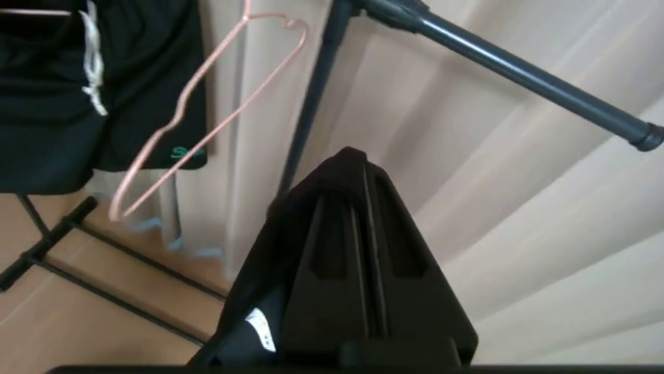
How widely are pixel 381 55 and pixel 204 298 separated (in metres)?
1.086

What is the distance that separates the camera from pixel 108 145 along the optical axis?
2.187ft

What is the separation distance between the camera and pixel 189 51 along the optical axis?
0.581 metres

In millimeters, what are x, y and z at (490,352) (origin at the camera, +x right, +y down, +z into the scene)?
(494, 519, 1049)

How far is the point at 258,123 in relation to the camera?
71.0 centimetres

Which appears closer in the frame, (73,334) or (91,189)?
(73,334)

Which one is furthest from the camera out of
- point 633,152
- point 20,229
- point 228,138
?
point 20,229

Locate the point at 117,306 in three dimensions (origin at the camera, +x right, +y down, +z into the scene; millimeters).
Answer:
(-725, 409, 1134)

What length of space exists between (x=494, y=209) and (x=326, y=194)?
0.651 meters

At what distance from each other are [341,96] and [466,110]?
0.206 m

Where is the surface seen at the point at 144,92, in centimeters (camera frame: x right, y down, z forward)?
(-34.1, -17.0, 61.2)

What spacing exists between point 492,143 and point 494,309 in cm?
54.2

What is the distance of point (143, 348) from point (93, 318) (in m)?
0.194

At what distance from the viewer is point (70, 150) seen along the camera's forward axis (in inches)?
24.56

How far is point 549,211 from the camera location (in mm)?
618

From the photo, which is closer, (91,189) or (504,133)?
(504,133)

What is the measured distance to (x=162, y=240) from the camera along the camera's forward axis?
1.314 m

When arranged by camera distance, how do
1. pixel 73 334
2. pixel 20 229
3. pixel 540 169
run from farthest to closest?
1. pixel 20 229
2. pixel 73 334
3. pixel 540 169

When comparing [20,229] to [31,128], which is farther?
[20,229]

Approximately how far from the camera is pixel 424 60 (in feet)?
1.845

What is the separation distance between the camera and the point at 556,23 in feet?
1.365

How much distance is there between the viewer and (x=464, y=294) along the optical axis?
904 millimetres

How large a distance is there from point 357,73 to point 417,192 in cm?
28.1
